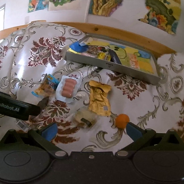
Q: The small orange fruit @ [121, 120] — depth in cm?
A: about 23.6 centimeters
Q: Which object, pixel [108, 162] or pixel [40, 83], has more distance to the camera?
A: pixel [40, 83]
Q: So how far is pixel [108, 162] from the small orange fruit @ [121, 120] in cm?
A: about 20.1 centimeters
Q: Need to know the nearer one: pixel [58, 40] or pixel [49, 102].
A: pixel [49, 102]
